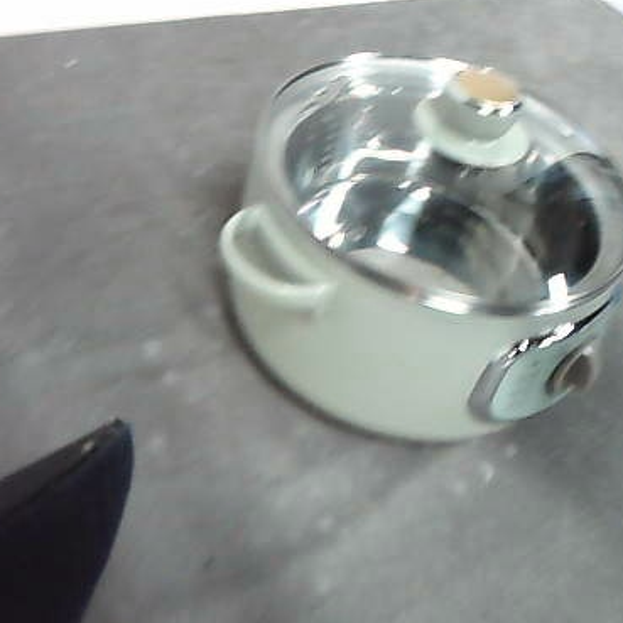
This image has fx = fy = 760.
### Depth reading at the pot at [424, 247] (m)?
0.58

### Compute the lateral displacement of the lid from the center of the fingertips. (Unit: m)
0.06 right

### How far away along the pointing direction is the lid from the gripper fingertips (m)?
0.43

